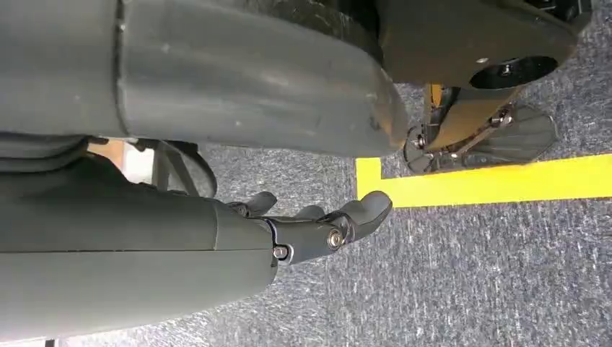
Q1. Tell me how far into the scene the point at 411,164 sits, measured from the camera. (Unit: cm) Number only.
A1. 64.7

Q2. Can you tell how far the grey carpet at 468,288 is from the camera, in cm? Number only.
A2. 55.8

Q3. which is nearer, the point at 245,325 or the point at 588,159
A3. point at 588,159

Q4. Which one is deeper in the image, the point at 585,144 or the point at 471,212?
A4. point at 471,212

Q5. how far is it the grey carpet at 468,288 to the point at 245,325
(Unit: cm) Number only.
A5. 65.8

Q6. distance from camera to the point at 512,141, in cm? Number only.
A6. 52.4

